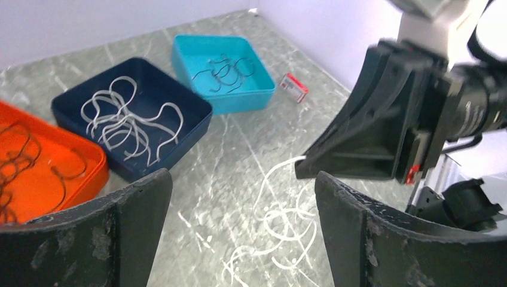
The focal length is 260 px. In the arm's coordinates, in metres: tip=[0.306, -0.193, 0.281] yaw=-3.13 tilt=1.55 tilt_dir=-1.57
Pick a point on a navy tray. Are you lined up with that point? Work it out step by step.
Navy tray: pixel (161, 89)
Spot straight below the gripper: (186, 272)
Offset right in the picture ≈ -0.104 m
Offset up in the picture ≈ 0.316 m
Picture right, in the arm's axes = (cos(yaw), sin(yaw)) = (cos(-3.13), sin(-3.13)) = (-1.000, -0.012)
Picture up, in the arm's axes = (-sin(yaw), cos(yaw)) = (0.012, -1.000)
Move = offset right * picture right + offset up * picture up = -0.104 * (-1.000, -0.012) + 0.316 * (0.012, -1.000) = (0.108, -0.315) m
Target = tip + move = (0.306, -0.193) + (0.108, -0.315) = (0.414, -0.508) m
Distance to move = sqrt(0.108^2 + (-0.315)^2) = 0.333 m
Lined up (within 0.02 m)? 0.333 >= 0.02, so no
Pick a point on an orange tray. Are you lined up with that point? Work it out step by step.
Orange tray: pixel (53, 164)
Spot straight below the gripper: (186, 272)
Offset right in the picture ≈ -0.215 m
Offset up in the picture ≈ 0.124 m
Picture right, in the arm's axes = (cos(yaw), sin(yaw)) = (cos(-3.13), sin(-3.13)) = (-1.000, -0.012)
Picture up, in the arm's axes = (-sin(yaw), cos(yaw)) = (0.012, -1.000)
Move = offset right * picture right + offset up * picture up = -0.215 * (-1.000, -0.012) + 0.124 * (0.012, -1.000) = (0.216, -0.121) m
Target = tip + move = (0.306, -0.193) + (0.216, -0.121) = (0.522, -0.314) m
Distance to move = sqrt(0.216^2 + (-0.121)^2) = 0.248 m
Lined up (within 0.02 m)? 0.248 >= 0.02, so no
